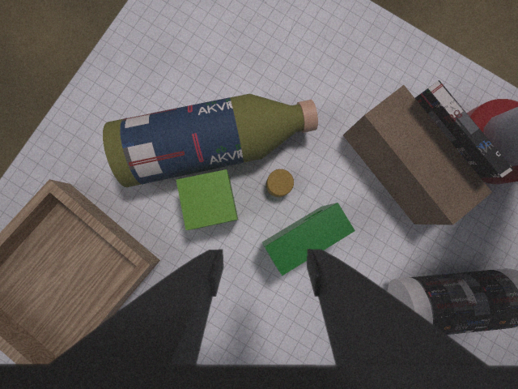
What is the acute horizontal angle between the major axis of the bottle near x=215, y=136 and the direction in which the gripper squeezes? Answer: 12°
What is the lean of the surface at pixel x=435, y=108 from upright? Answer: 13°
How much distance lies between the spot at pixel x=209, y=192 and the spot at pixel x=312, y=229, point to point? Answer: 3.8 in
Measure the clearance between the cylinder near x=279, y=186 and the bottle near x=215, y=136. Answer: 0.6 in
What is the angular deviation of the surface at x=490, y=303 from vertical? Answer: 80°
